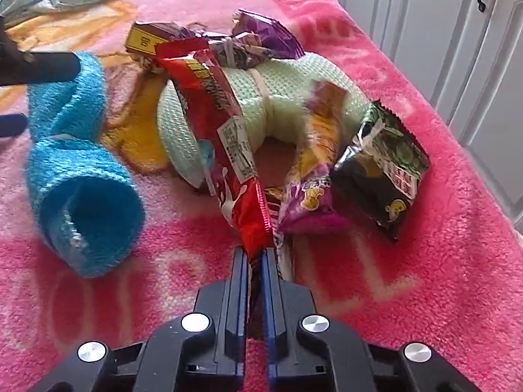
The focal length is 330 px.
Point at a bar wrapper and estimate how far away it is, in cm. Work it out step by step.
Position in the image: (209, 105)
Endpoints: (200, 155), (247, 136)
Size in the image = sqrt((247 - 200)^2 + (155 - 136)^2) = 51 px
Real size ≈ 2.2 cm
Depth = focal length * real size / size in the image = 330 * 2.2 / 51 = 14.2 cm
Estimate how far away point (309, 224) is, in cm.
14.1
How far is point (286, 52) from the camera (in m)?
0.20
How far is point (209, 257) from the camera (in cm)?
15.3
